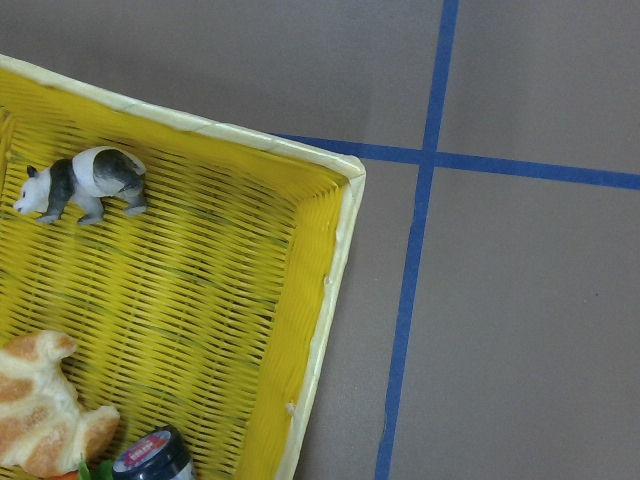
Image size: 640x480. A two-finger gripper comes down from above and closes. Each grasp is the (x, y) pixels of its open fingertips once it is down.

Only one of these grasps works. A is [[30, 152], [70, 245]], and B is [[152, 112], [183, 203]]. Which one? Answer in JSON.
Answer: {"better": "A", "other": "slips"}

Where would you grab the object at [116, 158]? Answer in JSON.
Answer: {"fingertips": [[79, 142], [111, 230]]}

